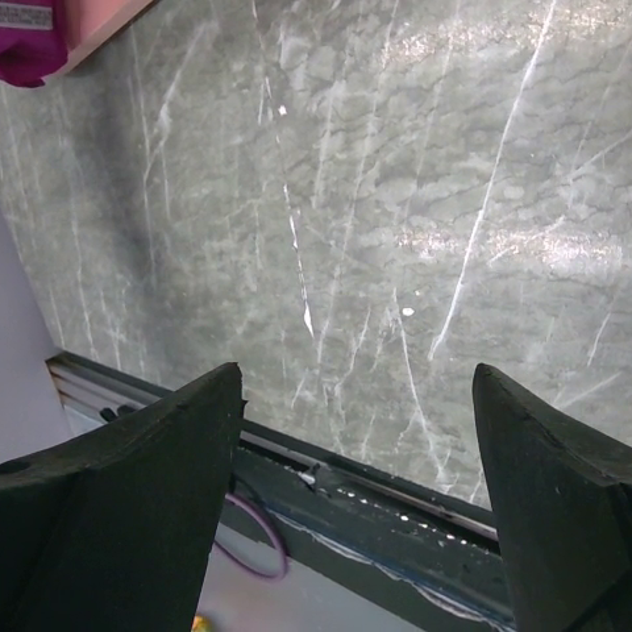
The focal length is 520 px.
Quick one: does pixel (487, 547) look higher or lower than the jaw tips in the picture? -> lower
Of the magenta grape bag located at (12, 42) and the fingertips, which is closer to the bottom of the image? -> the fingertips
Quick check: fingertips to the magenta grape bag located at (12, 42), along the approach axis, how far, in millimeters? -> 270 mm
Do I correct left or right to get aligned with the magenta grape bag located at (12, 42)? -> left
